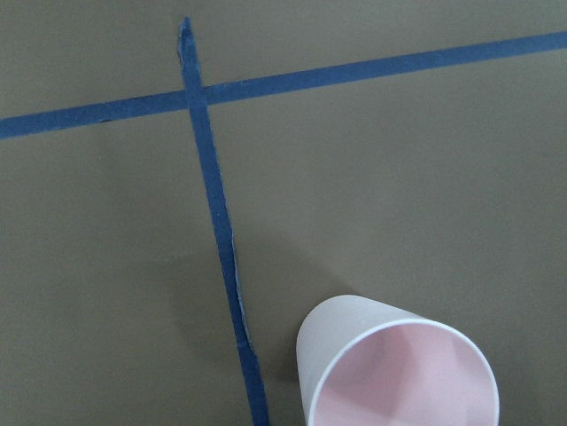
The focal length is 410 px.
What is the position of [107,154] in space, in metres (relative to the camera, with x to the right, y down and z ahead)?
(-0.092, -0.032, 0.215)

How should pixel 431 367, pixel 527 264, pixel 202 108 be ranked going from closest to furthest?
pixel 431 367
pixel 202 108
pixel 527 264

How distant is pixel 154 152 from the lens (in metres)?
0.218

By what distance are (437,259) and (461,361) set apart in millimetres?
76

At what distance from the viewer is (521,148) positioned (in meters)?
0.248

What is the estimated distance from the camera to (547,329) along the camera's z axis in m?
0.256

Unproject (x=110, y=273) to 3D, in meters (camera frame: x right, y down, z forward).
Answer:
(-0.092, 0.031, 0.218)

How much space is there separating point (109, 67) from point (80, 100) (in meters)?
0.023

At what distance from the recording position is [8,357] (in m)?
0.212

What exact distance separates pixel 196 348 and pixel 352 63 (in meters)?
0.180

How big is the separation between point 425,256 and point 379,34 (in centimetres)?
13.0

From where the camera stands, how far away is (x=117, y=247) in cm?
21.7

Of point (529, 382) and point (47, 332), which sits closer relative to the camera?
point (47, 332)

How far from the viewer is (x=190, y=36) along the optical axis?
0.218 meters

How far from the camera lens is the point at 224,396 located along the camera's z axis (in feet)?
0.750

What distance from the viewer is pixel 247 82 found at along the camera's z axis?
0.223 m

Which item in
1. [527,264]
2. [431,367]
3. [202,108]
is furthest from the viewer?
[527,264]

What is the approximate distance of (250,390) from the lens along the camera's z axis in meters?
0.231

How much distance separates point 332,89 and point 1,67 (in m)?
0.171

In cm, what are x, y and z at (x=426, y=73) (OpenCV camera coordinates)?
(8.2, -8.2, 23.7)

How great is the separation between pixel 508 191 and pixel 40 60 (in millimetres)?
270

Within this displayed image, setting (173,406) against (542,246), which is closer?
(173,406)

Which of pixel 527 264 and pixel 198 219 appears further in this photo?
pixel 527 264
